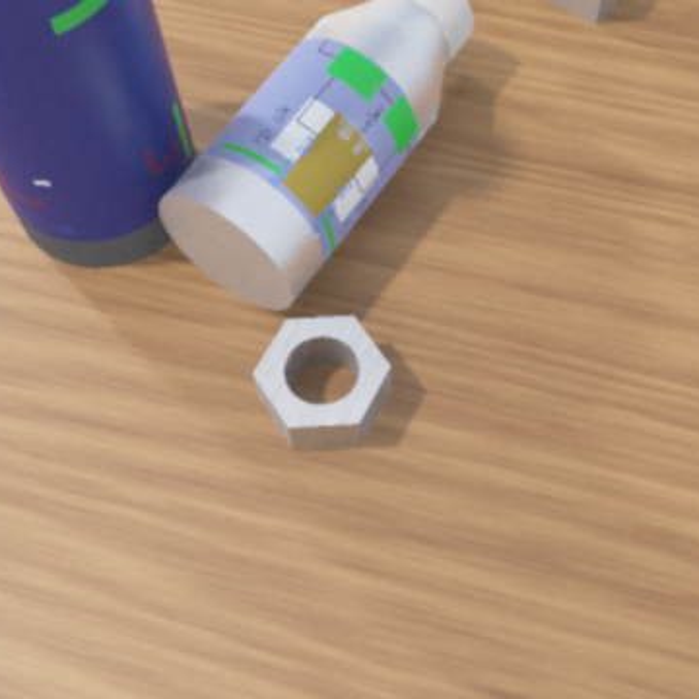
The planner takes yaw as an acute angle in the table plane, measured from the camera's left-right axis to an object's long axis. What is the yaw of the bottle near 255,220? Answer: about 56°
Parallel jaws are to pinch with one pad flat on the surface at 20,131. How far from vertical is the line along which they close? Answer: about 90°
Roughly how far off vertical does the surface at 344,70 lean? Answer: about 82°
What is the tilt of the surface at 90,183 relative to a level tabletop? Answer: about 90°
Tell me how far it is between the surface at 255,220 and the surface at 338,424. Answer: about 0.057 m
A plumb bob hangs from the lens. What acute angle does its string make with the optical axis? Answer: about 27°
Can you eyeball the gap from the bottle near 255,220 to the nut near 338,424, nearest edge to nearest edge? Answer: about 0.005 m
